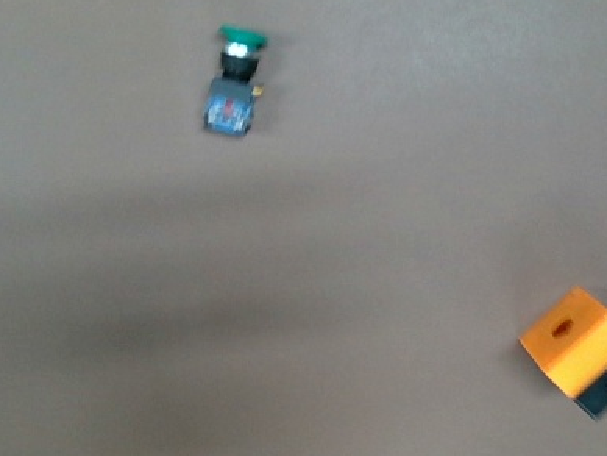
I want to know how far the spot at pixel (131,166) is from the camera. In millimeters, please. It's roughly 523 mm from the lens.
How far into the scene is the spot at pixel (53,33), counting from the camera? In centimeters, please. Roughly 50.4 cm from the viewpoint.
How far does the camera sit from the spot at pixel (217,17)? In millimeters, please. Approximately 495 mm.
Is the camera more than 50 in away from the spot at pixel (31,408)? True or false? False.
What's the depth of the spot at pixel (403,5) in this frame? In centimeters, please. Maybe 48.4 cm.
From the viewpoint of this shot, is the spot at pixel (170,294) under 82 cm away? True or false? True.
